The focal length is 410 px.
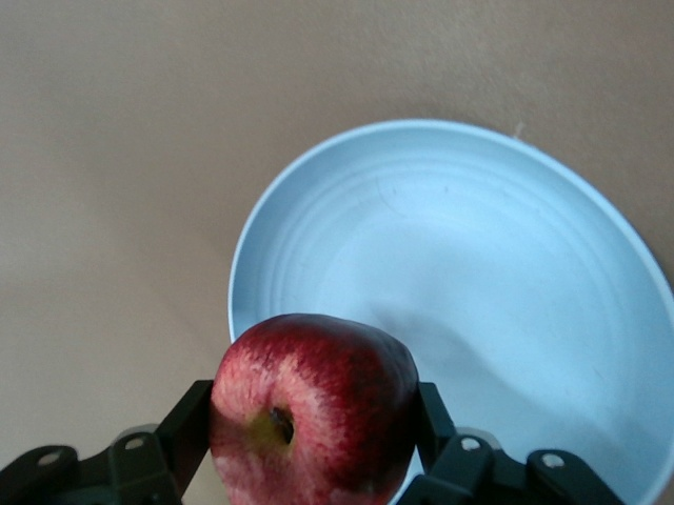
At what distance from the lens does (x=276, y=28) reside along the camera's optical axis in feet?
0.681

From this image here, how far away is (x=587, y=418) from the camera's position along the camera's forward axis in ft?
0.534

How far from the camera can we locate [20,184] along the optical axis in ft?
1.164

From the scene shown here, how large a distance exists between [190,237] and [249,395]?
16.5 centimetres

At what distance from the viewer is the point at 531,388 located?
175 millimetres

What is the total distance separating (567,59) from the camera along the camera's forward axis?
15.2 centimetres

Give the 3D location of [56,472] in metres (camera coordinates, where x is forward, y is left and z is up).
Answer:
(0.098, 0.069, -0.052)

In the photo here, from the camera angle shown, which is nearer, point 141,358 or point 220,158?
point 220,158

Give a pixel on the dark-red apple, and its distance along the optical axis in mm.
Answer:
[317,405], 117 mm

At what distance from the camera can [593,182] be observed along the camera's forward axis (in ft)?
0.508

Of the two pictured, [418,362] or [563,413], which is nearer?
[563,413]

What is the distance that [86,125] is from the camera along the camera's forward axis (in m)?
0.295

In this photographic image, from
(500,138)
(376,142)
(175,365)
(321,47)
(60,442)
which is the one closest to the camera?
(500,138)

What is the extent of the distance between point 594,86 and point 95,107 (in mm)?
305

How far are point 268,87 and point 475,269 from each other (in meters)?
0.142

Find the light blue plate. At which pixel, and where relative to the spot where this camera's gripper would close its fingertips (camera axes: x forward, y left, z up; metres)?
(504,273), offset (0.007, -0.080, 0.056)

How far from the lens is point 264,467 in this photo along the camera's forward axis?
0.400 feet

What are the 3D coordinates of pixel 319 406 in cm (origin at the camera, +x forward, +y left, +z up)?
(11.7, 0.6, -4.3)

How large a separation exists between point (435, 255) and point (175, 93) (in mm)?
186
